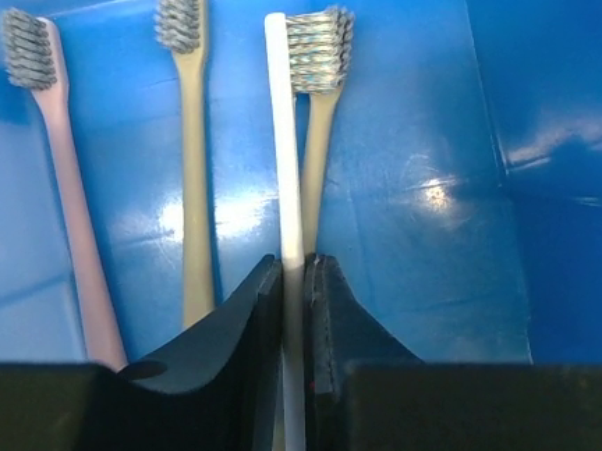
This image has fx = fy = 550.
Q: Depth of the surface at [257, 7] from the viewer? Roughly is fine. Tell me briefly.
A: The camera is 15 centimeters from the surface at [257, 7].
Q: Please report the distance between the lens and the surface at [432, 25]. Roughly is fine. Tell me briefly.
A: 14 centimeters.
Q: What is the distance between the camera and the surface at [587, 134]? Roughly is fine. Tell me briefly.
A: 10 centimeters.
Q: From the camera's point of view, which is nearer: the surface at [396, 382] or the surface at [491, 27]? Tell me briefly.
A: Going with the surface at [396, 382].
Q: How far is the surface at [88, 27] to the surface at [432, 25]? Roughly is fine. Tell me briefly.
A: I'd say 9 centimeters.
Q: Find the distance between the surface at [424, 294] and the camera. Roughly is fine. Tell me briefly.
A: Estimated at 15 centimeters.
